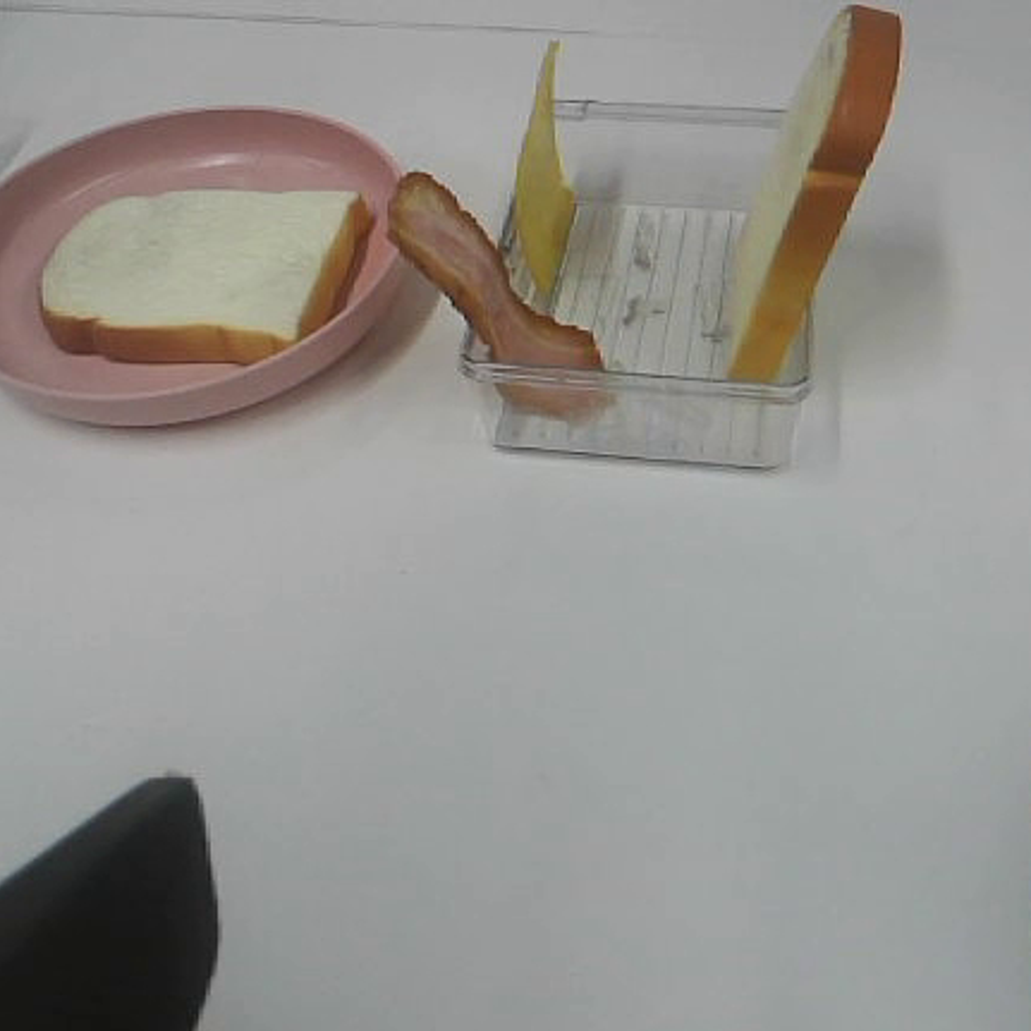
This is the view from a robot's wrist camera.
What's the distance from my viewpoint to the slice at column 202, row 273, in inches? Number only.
20.3
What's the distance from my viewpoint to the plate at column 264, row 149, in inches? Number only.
23.6
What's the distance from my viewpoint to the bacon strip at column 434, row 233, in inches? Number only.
17.2
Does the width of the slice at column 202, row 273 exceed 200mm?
No
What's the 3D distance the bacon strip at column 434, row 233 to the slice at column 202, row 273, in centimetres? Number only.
13.6
